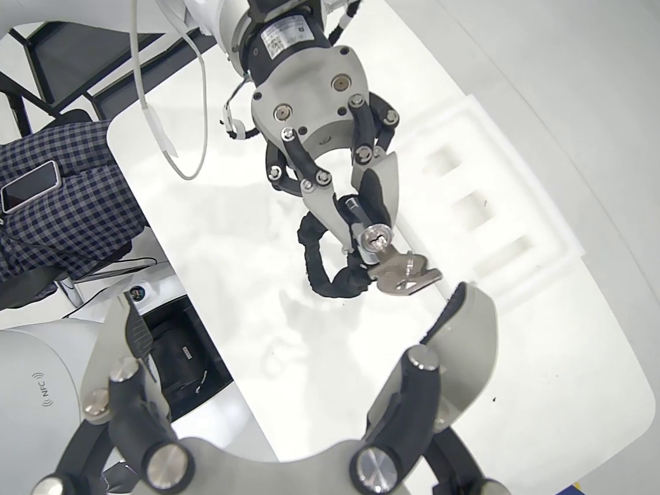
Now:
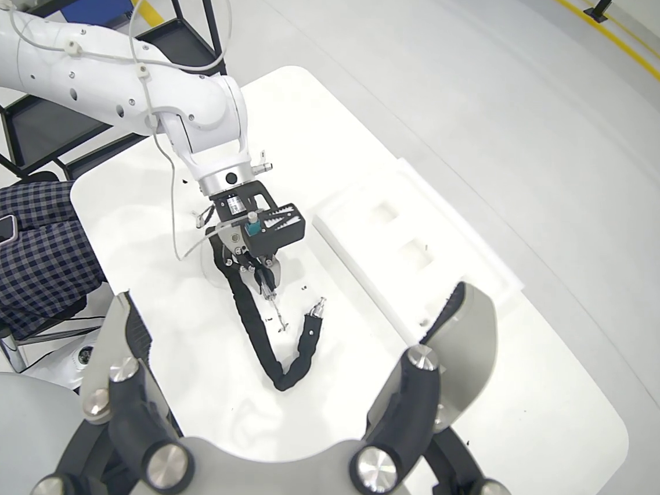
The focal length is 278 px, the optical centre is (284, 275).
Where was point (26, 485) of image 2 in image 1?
hidden
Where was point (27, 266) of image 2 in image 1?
[75, 213]
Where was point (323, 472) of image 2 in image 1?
on the gripper
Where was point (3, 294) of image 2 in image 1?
[56, 241]
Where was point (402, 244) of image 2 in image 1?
[457, 199]
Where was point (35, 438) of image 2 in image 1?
hidden
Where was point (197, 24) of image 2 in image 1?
out of view
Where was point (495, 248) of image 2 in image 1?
[555, 194]
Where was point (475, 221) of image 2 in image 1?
[538, 160]
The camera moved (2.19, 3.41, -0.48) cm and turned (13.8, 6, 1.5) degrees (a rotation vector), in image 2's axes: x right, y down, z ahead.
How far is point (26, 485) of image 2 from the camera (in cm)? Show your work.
Same point in image 1: hidden, so can't triangulate
Depth ~ 27.0 cm
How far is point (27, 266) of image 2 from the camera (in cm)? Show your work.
Same point in image 1: (75, 213)
Lens distortion: too large to triangulate
Depth ~ 55.7 cm
